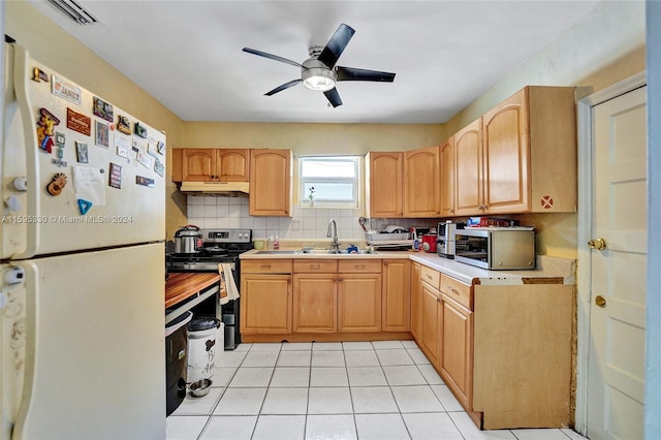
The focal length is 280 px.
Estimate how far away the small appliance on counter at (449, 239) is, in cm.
258.2
